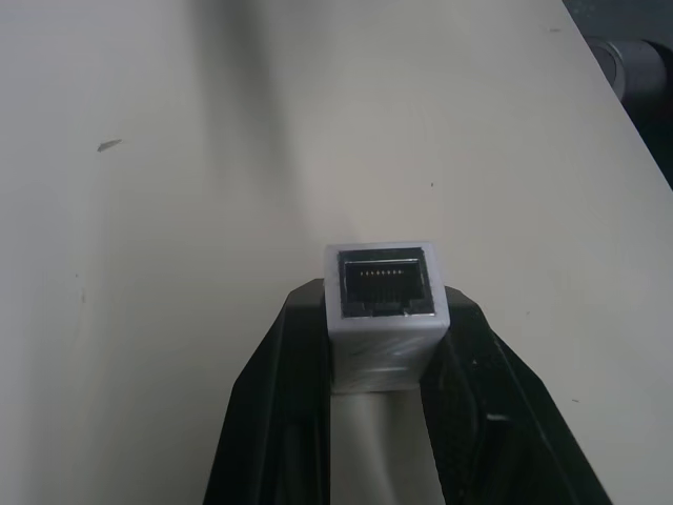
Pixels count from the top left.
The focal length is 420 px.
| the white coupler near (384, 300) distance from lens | 71 mm. |
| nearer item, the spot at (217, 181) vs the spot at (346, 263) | The spot at (346, 263). |
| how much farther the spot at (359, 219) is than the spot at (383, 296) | 51 mm. |
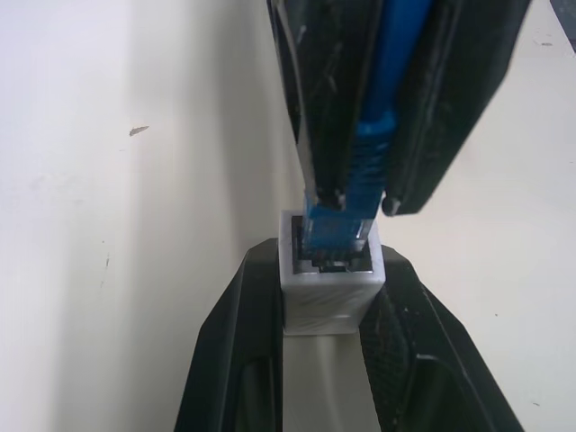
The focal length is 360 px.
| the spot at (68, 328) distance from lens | 101 mm. |
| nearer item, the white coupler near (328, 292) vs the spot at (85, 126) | The white coupler near (328, 292). |
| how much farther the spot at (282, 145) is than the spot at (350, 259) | 57 mm. |
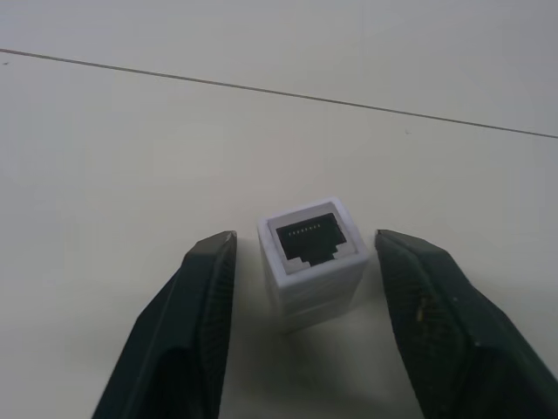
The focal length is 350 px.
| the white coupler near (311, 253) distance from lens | 87 mm. |
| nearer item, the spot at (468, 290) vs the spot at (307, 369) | The spot at (468, 290). |
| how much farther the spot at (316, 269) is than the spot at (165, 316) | 23 mm. |
